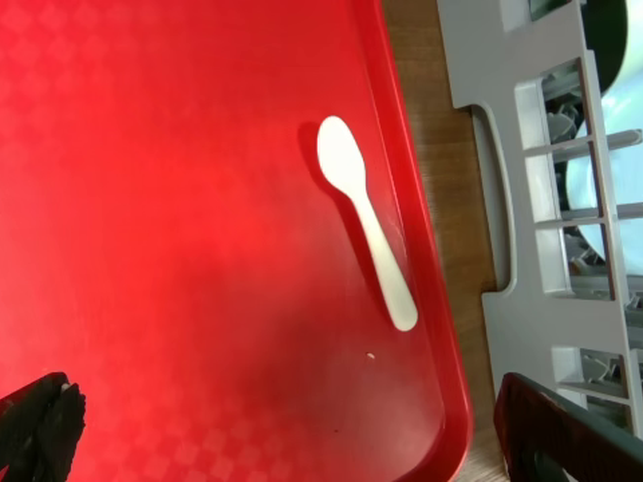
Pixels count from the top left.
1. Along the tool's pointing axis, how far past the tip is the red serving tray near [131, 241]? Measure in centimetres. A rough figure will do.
15 centimeters
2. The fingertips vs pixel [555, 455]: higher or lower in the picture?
higher
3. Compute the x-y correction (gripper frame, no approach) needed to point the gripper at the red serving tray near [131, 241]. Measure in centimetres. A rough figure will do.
9 centimeters left / 4 centimeters down
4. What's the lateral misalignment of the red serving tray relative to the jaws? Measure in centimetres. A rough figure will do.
9 centimeters left
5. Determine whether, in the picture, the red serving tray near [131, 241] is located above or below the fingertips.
above
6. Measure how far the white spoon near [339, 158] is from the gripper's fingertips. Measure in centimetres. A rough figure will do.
22 centimeters
